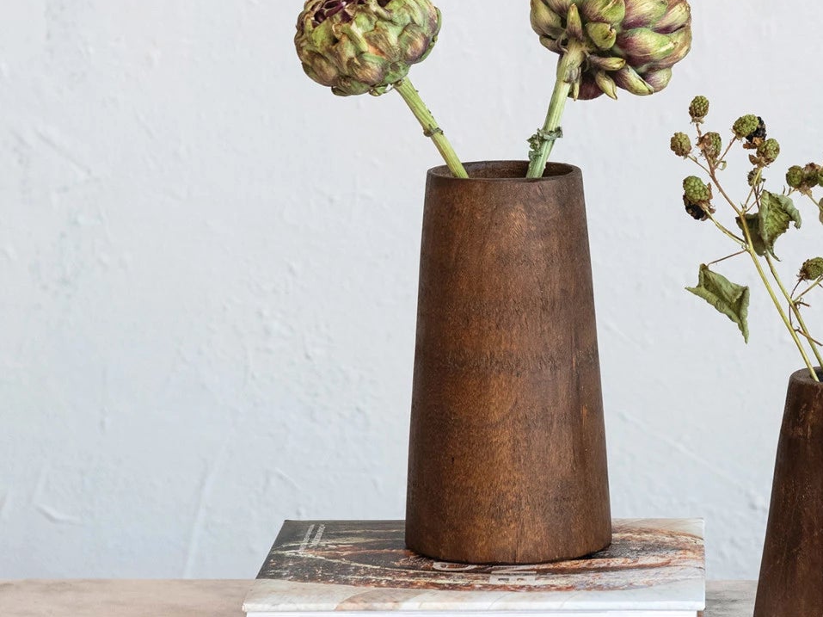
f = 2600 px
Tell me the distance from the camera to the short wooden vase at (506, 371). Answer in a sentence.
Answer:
Relative to the camera, the short wooden vase at (506, 371) sits at a depth of 1.31 m.
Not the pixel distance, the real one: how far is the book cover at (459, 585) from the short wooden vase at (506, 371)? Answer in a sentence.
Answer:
A straight line from the book cover at (459, 585) to the short wooden vase at (506, 371) would be 0.11 m long.
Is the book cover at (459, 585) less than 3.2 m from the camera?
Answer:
Yep
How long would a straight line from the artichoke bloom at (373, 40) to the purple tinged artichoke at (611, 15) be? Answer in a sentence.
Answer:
The segment joining the artichoke bloom at (373, 40) and the purple tinged artichoke at (611, 15) has a length of 0.12 m.
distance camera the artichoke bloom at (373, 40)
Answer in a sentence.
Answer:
The z-distance from the camera to the artichoke bloom at (373, 40) is 1.27 m.
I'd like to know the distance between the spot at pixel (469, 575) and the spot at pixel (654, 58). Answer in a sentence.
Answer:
Measured point to point, the spot at pixel (469, 575) and the spot at pixel (654, 58) are 0.27 m apart.
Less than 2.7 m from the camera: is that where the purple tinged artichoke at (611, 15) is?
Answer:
Yep
